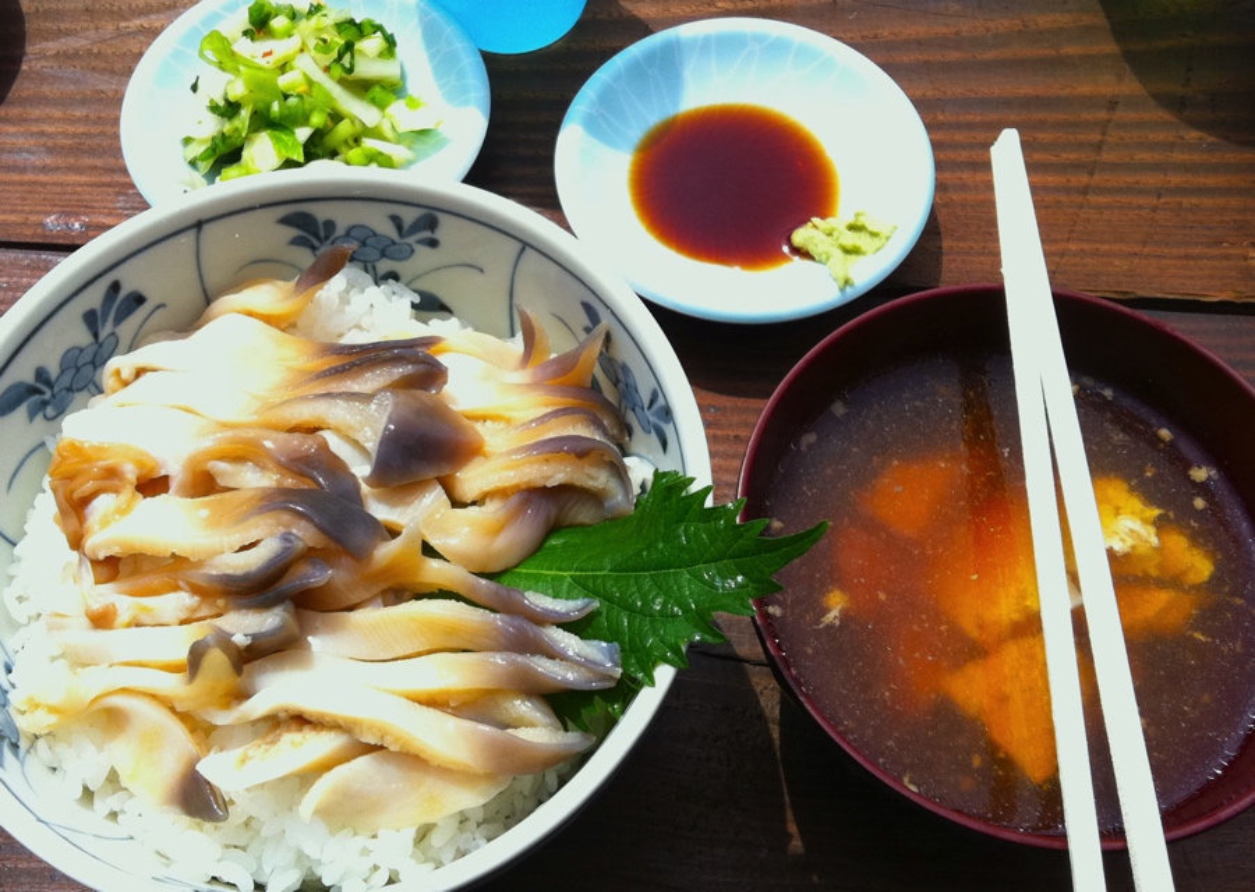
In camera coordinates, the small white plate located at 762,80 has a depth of 15.1 inches.
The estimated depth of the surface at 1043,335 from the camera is 11.1 inches.
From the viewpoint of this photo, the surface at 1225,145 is 14.5 inches away.
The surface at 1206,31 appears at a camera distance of 15.1 inches.
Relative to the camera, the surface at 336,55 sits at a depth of 14.6 inches.
